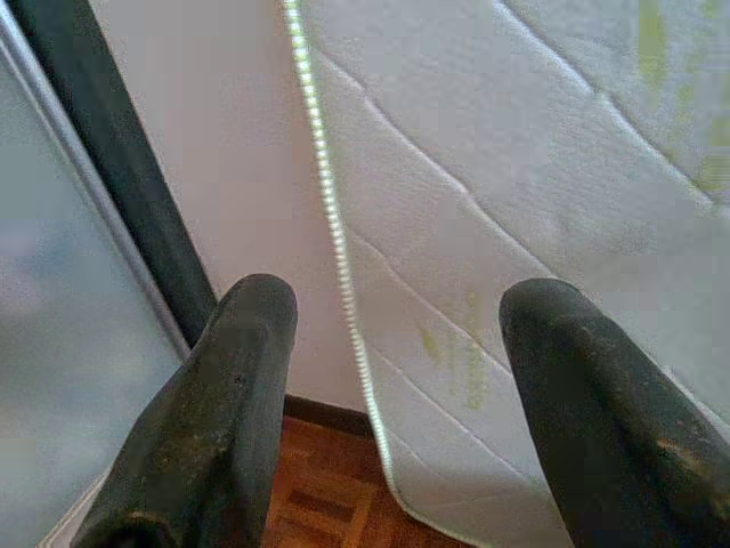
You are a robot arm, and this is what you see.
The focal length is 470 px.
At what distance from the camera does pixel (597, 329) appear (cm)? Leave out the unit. 7.5
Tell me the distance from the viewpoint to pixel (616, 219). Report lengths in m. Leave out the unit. 0.306
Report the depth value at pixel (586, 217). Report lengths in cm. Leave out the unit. 31.2
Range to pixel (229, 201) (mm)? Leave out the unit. 634
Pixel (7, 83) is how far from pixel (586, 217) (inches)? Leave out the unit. 25.3
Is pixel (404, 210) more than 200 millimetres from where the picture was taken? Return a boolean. True
